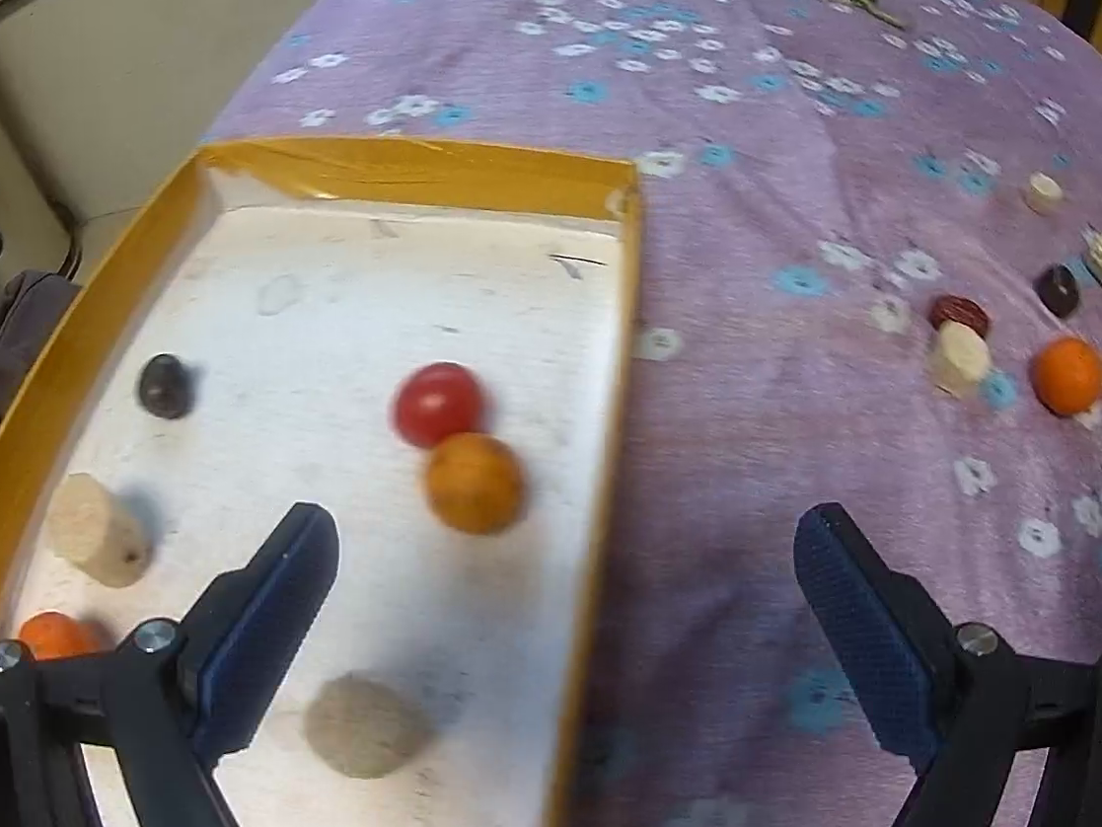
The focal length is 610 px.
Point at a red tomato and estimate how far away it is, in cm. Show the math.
Pixel: (438, 405)
Endpoints: (391, 419), (484, 390)
Span in the image = √((484 - 391)² + (419 - 390)²) = 97 px
Physical span ≈ 3.3 cm
Distance from the camera = focal length × physical span / span in the image = 610 × 3.3 / 97 = 20.8 cm
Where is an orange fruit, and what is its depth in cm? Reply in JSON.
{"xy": [476, 484], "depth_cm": 17.4}
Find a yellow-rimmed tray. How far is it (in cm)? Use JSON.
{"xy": [416, 165], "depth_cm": 26.3}
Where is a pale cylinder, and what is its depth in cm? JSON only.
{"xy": [103, 533], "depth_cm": 15.3}
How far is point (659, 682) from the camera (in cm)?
15.8
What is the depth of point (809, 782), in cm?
13.4
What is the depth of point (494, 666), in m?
0.163
